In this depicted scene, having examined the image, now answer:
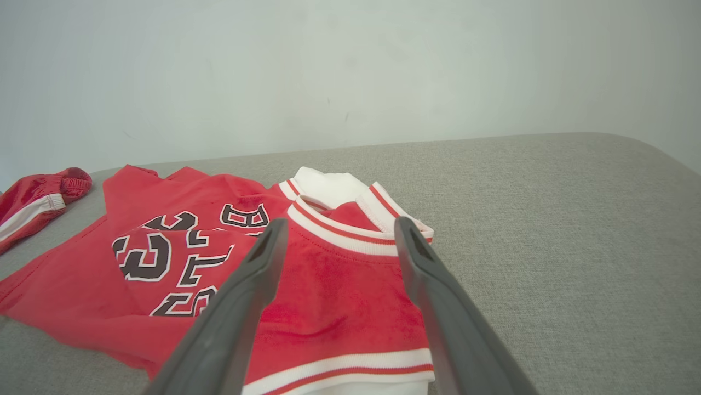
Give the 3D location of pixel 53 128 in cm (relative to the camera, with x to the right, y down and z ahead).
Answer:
(-77.6, -18.1, 66.6)

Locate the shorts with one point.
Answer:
(39,202)

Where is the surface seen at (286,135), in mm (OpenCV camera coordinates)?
(-134, -133, 582)

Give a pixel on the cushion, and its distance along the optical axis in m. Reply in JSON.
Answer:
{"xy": [548, 220], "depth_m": 0.228}

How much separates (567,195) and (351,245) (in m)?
0.23

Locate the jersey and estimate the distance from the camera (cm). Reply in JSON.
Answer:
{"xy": [339, 286], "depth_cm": 16.9}

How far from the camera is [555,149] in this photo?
13.09 inches

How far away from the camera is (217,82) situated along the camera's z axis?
0.54 metres

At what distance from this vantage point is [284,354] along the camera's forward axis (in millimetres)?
162

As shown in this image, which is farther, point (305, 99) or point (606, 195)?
point (305, 99)

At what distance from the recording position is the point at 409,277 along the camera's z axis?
0.280ft

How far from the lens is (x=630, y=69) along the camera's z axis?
41.5cm

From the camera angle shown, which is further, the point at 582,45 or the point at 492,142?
the point at 582,45

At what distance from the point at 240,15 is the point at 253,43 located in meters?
0.05

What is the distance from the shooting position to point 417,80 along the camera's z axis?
48.2cm

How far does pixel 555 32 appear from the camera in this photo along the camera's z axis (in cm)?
40.7

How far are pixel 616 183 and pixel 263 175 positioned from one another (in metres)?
0.40

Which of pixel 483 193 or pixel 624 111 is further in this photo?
pixel 624 111

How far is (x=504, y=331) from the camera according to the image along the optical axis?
0.536ft

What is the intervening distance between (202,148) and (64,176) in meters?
0.27
